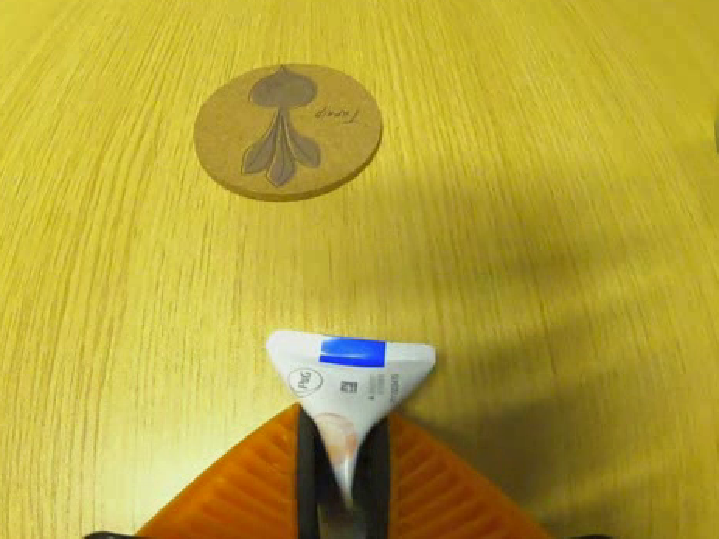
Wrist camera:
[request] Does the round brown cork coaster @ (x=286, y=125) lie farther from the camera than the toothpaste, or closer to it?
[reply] Farther.
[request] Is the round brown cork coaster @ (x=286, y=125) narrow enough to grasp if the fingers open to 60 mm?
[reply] No.
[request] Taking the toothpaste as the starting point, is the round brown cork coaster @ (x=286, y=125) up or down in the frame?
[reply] Up.
